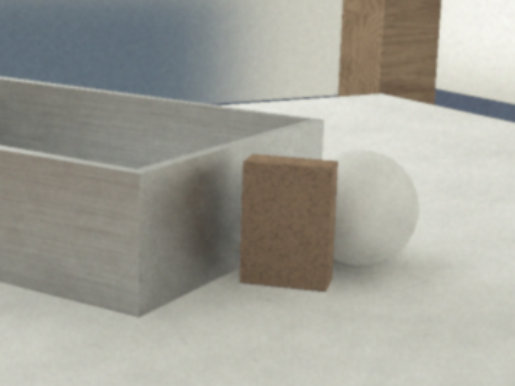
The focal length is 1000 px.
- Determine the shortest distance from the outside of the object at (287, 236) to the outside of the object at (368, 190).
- 0.2 inches
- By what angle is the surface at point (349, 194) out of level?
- 64 deg
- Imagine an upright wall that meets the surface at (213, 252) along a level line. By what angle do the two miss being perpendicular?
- 90 deg
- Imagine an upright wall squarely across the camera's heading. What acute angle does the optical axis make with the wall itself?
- 76 deg
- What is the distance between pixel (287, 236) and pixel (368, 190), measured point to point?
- 2.1 inches
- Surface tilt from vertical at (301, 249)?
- 0 deg
